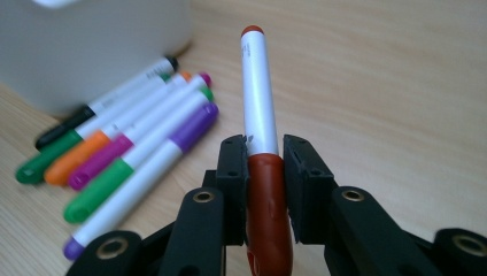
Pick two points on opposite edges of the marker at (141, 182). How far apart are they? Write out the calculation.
True size ≈ 1.5 cm
Edges: (133, 174), (149, 190)
Apparent size = √((149 − 133)² + (190 − 174)²) = 23 px
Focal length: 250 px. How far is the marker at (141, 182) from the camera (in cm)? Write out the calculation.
Distance = focal length × true size ÷ apparent size = 250 × 1.5 ÷ 23 = 16.3 cm
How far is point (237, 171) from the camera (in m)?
0.076
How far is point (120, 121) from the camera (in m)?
0.191
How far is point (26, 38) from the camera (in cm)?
15.3
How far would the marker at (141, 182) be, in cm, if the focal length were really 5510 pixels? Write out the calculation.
Distance = focal length × true size ÷ apparent size = 5510 × 1.5 ÷ 23 = 359.3 cm
